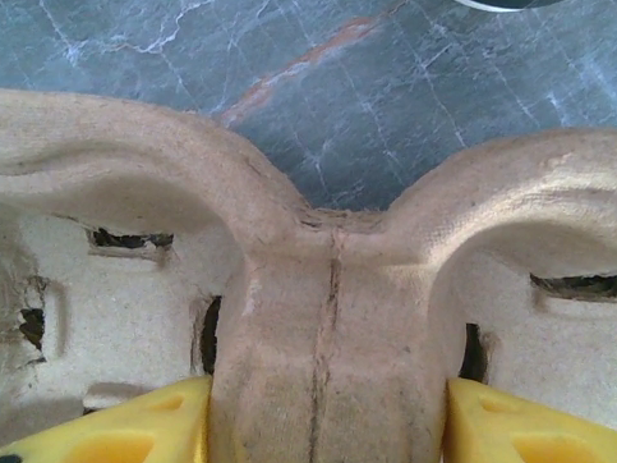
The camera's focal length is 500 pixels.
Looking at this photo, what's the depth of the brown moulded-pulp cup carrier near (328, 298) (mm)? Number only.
78

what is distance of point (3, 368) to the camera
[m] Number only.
0.125

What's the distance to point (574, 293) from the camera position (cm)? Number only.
10.8

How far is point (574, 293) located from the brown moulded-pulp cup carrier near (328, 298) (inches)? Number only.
2.5

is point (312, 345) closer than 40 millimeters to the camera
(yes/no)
No.

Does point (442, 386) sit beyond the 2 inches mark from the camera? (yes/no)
Yes.

